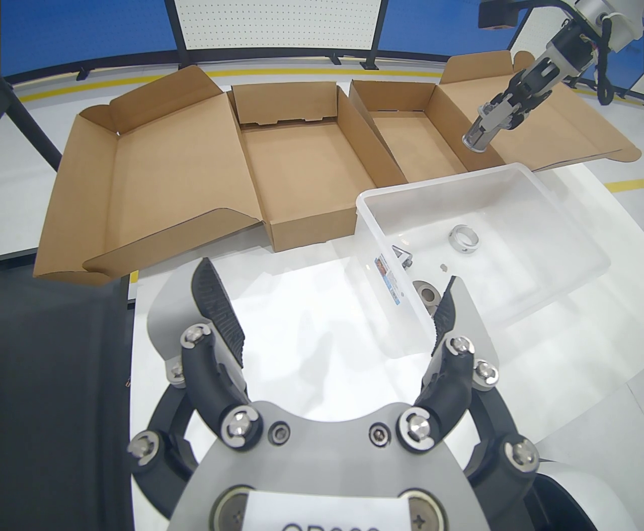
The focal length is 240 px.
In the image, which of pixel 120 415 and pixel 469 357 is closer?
pixel 469 357

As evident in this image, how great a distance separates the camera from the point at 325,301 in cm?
31.7

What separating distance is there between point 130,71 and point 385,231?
6.095 feet

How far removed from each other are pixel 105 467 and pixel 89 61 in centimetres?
205.5

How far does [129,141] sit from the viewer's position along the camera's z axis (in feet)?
1.332

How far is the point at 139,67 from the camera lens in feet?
4.317

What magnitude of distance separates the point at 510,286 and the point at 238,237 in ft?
1.369

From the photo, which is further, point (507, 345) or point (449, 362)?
point (507, 345)

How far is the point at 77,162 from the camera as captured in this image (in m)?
0.331

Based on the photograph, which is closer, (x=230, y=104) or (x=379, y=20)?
(x=230, y=104)

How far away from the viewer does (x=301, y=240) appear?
0.341 meters

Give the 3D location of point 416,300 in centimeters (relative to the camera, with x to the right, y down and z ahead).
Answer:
(9.4, 3.1, 22.8)

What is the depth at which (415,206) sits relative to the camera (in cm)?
35.2

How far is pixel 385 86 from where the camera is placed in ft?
1.633

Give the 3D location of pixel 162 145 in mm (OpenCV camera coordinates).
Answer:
(-255, -202, 383)

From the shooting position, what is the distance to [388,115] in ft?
1.768

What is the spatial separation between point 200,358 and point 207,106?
1.565 ft

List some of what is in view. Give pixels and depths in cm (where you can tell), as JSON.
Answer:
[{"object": "metal ring", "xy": [464, 237]}, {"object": "hub", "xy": [475, 139], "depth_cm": 36.8}, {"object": "small bracket", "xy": [403, 256]}]
